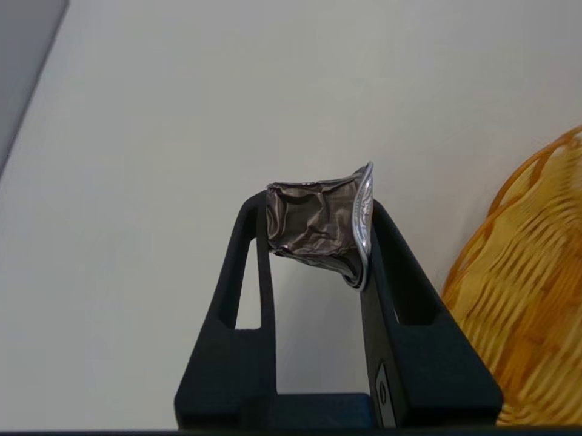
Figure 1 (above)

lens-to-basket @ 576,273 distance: 17.6 cm.
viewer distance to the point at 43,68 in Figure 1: 26.2 cm.
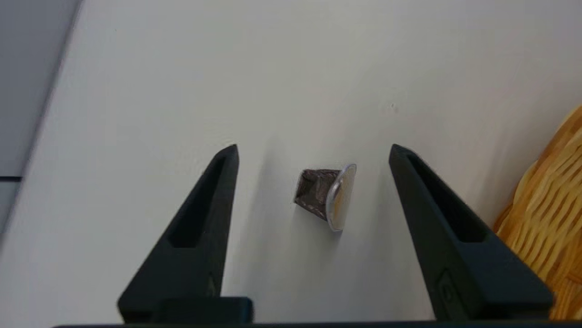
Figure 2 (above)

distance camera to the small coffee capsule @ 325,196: 15.0 cm.
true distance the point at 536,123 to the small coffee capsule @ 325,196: 12.3 cm.
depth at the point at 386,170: 16.9 cm.
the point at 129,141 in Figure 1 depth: 24.5 cm.
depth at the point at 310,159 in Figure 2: 17.7 cm.
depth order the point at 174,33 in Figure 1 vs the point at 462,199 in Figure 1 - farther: The point at 174,33 in Figure 1.
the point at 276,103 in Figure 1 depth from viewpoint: 23.2 cm.
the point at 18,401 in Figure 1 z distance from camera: 23.6 cm.
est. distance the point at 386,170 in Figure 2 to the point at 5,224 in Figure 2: 25.7 cm.
